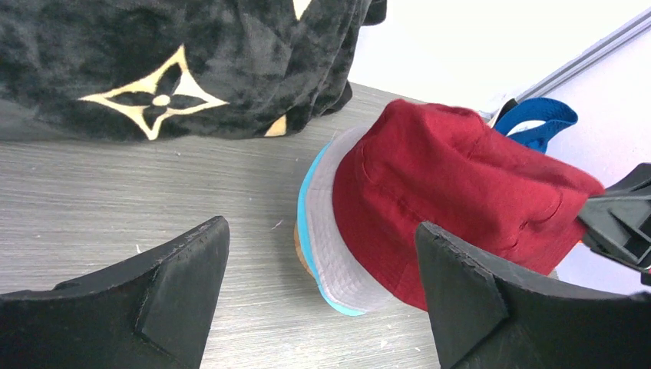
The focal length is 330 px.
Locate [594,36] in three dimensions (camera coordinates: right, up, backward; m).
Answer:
(0.583, 0.325, -0.711)

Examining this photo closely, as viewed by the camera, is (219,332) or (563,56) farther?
(563,56)

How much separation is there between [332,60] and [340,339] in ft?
1.29

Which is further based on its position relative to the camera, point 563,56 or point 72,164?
point 563,56

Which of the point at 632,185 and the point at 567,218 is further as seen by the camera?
the point at 632,185

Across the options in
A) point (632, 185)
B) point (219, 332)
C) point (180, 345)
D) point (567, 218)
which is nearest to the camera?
point (180, 345)

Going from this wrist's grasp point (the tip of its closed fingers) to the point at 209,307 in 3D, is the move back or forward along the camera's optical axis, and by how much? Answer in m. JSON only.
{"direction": "back", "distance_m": 0.026}

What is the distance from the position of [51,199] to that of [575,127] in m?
1.01

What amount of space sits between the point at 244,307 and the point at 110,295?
15.67 inches

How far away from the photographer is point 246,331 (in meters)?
0.42

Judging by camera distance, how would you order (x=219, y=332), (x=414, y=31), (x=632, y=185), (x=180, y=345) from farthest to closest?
(x=414, y=31)
(x=219, y=332)
(x=632, y=185)
(x=180, y=345)

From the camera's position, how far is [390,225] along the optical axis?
0.28m

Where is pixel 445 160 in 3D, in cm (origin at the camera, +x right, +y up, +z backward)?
(8.9, 2.0, -24.6)

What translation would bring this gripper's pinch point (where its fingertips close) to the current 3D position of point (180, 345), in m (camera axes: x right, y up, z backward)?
(-0.041, -0.030, 0.050)

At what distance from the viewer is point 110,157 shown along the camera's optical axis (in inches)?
17.21

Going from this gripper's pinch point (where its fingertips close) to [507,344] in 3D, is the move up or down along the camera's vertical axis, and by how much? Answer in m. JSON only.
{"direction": "down", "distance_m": 0.017}

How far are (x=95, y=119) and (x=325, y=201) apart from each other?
11.05 inches

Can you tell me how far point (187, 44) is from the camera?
33.7 cm

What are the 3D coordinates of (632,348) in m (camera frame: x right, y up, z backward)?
(0.044, -0.023, -0.048)

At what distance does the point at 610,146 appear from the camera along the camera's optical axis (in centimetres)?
71.8

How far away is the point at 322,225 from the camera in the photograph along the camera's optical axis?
14.44 inches

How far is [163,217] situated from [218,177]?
0.314ft

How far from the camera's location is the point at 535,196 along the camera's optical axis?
9.32 inches

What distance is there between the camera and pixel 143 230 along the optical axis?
419mm

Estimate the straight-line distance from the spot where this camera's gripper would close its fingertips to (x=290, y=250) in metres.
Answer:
0.36

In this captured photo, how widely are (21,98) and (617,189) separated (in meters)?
0.58

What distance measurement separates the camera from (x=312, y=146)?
596 millimetres
